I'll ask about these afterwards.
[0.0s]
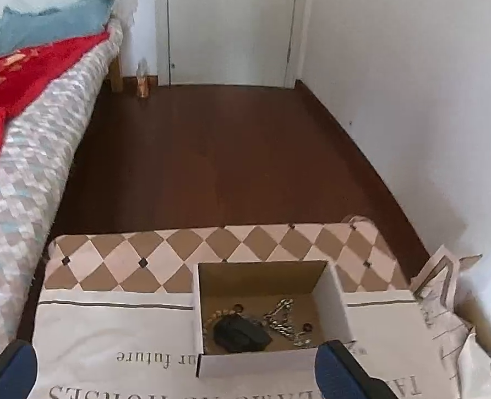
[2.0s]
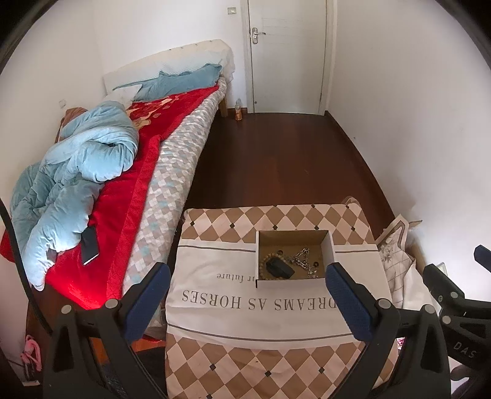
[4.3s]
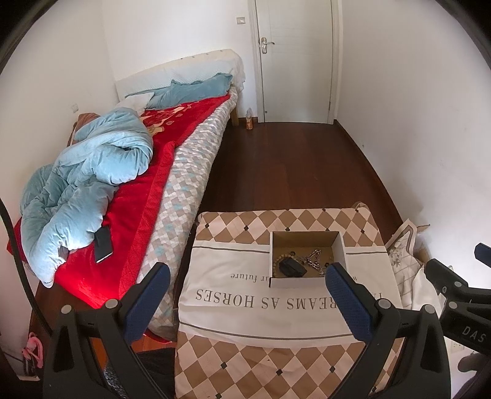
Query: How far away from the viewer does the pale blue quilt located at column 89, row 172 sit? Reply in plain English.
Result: Approximately 619 millimeters.
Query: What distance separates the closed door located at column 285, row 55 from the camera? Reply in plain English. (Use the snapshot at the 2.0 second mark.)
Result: The depth is 1456 millimeters.
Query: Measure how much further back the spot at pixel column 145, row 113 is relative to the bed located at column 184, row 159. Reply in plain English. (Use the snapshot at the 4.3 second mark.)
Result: The spot at pixel column 145, row 113 is farther by 725 millimeters.
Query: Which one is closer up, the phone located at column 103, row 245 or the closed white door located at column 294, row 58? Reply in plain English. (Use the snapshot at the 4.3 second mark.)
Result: The nearer one is the phone.
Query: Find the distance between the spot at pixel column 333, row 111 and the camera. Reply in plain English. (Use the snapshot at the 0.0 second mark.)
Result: Around 1887 millimeters.
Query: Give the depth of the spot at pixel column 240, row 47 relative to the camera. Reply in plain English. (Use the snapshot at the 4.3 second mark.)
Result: I'd estimate 1426 millimeters.
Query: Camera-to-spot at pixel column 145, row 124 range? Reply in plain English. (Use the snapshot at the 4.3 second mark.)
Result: 1276 millimeters from the camera.
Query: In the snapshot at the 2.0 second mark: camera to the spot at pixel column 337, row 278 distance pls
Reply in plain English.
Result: It's roughly 94 millimeters from the lens.
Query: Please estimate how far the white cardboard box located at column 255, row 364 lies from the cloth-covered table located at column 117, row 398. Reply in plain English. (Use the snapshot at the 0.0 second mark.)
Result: I get 164 millimeters.
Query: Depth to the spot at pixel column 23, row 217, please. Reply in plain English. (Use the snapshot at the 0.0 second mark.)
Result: 506 millimeters, roughly.
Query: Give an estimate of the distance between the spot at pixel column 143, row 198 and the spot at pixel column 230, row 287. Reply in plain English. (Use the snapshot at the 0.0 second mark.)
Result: Approximately 917 millimeters.
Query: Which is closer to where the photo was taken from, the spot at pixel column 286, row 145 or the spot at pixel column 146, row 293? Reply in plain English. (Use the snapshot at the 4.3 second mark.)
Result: I'd say the spot at pixel column 146, row 293.
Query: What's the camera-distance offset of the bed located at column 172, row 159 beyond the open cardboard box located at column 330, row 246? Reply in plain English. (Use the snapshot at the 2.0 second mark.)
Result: by 314 millimeters
